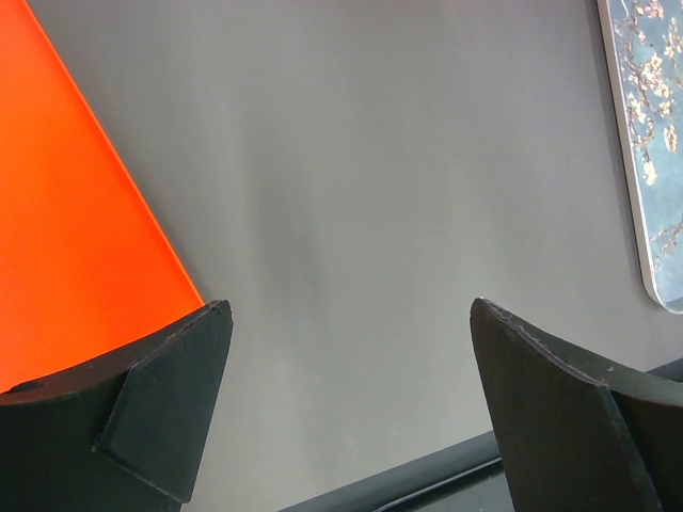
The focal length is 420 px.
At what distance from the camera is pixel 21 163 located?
0.818 feet

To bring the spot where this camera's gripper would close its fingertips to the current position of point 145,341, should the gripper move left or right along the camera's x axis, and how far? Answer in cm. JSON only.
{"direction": "left", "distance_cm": 5.1}

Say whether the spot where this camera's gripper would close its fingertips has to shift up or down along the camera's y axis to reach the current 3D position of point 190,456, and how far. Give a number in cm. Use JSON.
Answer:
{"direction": "down", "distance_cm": 3.5}

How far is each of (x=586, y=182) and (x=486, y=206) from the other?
13.2 cm

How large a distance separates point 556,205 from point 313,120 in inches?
10.05

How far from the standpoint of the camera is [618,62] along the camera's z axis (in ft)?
1.449

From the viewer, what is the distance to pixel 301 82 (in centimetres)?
31.9

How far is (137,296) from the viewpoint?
0.271m

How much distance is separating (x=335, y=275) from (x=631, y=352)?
349 millimetres

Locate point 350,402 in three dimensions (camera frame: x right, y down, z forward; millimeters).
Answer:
(3, 115, 328)

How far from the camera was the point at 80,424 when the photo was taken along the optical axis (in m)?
0.068

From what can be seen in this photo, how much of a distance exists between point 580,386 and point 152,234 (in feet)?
0.870

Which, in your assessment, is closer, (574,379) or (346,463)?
(574,379)

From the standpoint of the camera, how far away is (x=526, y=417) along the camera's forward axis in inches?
3.98

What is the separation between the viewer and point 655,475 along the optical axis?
61mm

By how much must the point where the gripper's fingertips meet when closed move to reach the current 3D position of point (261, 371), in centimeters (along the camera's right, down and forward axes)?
(-6.3, 6.5, 15.4)

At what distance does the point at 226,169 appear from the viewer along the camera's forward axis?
0.297 m

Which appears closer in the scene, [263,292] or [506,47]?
[263,292]

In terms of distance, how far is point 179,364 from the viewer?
10.5 cm

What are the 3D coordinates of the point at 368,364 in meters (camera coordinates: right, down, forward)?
(0.017, 0.086, 0.334)

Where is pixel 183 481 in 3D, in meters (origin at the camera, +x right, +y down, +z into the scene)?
(-0.043, 0.058, 0.107)

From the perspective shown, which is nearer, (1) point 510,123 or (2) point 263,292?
(2) point 263,292

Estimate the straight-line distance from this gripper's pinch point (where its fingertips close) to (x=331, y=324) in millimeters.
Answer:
178

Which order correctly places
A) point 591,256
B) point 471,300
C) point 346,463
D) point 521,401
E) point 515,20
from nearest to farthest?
point 521,401
point 346,463
point 471,300
point 515,20
point 591,256

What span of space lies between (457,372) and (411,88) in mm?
249

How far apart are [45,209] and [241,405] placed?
18.0cm

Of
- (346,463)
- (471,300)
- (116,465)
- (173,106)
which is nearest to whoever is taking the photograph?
(116,465)
